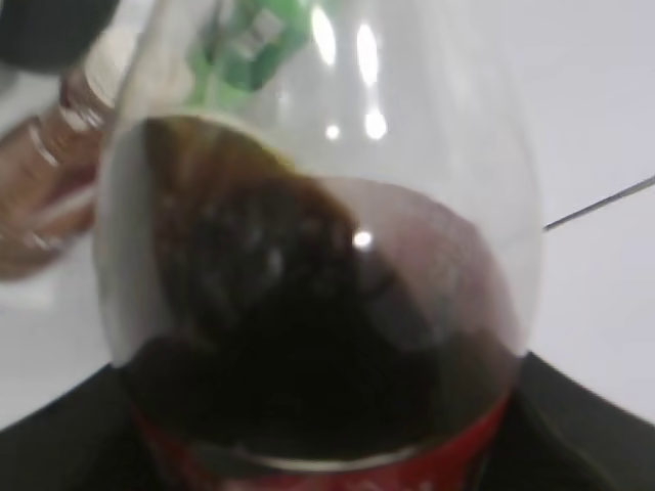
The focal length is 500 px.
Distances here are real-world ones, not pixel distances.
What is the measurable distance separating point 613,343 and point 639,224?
7.4 centimetres

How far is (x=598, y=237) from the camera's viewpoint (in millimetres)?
305

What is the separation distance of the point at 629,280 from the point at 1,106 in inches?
13.87

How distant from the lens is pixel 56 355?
0.236 metres

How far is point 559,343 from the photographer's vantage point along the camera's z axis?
324 mm

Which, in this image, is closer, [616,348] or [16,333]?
[16,333]

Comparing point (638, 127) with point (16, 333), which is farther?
point (638, 127)

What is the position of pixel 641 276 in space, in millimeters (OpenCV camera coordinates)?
(185, 30, 300)

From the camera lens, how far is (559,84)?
11.75 inches

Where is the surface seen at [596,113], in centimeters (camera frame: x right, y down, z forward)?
(15.4, -6.6, 29.3)

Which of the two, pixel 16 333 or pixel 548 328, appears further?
pixel 548 328

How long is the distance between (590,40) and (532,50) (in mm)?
30

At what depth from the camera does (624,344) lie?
30.6 cm

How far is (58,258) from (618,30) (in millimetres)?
324

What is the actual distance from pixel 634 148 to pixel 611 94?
0.110 feet

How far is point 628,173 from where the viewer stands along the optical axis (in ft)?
0.962

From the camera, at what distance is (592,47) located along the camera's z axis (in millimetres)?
288

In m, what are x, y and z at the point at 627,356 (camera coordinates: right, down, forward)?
(0.180, 0.078, 0.306)

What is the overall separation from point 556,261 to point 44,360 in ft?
0.951

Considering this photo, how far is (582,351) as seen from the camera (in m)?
0.318

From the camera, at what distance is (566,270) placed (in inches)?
12.52
